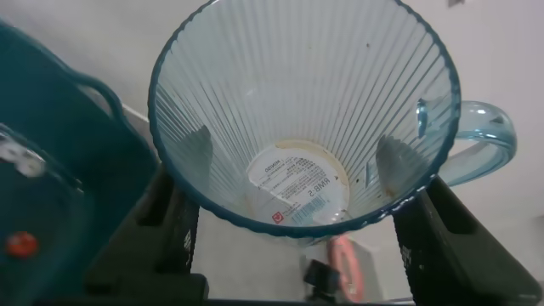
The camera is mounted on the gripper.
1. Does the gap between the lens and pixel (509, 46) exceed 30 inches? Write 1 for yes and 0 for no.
0
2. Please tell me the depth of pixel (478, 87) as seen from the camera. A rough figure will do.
17 inches.
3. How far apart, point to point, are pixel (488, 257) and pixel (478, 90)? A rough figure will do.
19 inches.
